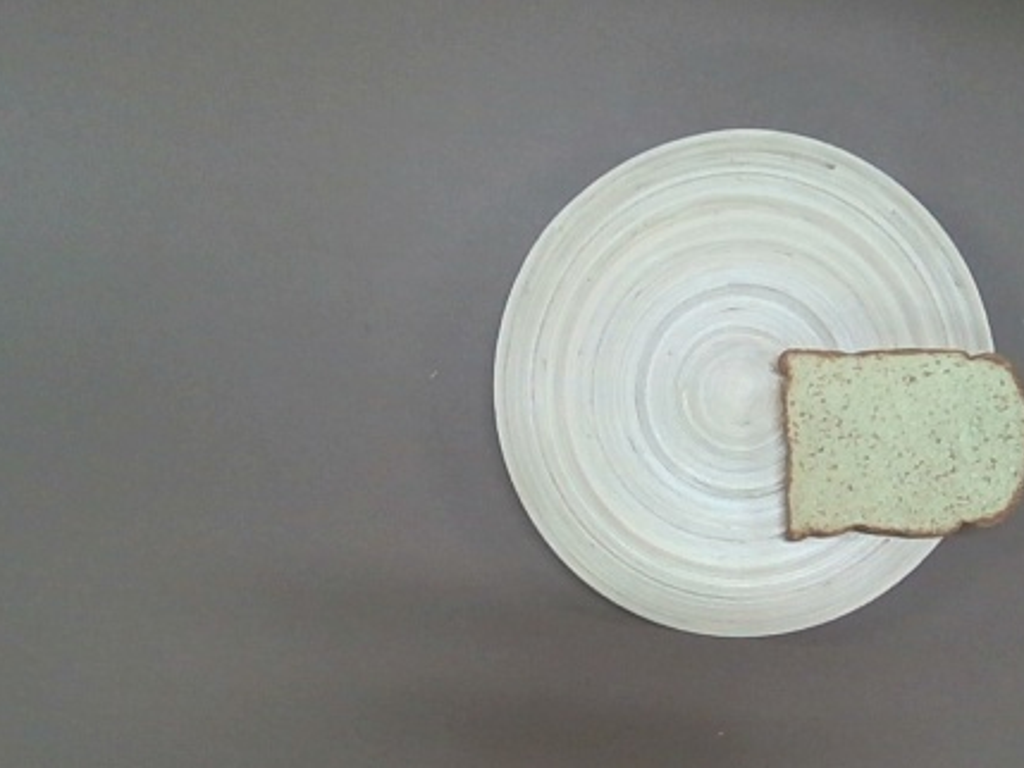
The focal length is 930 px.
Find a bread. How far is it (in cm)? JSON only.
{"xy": [908, 442], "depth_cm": 54.1}
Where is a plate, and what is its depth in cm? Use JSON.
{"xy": [733, 246], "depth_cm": 55.5}
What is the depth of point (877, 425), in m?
0.545
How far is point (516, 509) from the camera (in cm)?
59.4
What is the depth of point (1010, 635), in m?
0.603
